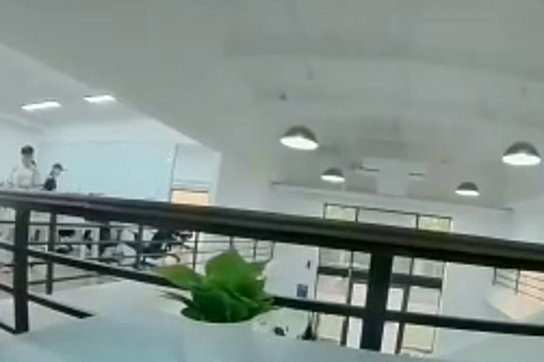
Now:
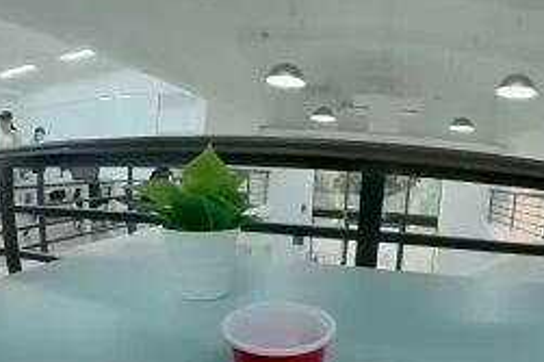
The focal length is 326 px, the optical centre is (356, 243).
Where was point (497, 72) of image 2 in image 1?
[502, 140]
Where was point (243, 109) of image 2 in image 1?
[257, 168]
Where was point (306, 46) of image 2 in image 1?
[320, 109]
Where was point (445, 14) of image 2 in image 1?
[453, 84]
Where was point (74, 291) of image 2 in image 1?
[89, 360]
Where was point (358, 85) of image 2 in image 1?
[368, 149]
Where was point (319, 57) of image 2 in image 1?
[332, 120]
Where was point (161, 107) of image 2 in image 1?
[177, 157]
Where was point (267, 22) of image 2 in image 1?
[284, 85]
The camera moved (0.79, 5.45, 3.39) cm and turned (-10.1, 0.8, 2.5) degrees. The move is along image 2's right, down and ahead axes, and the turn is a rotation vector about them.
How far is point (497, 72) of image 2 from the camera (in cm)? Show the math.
Same point in image 1: (502, 140)
Lens distortion: too large to triangulate
Depth by eye ≈ 551.1 cm
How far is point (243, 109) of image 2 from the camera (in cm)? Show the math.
Same point in image 1: (257, 168)
Lens distortion: too large to triangulate
Depth by eye ≈ 634.7 cm
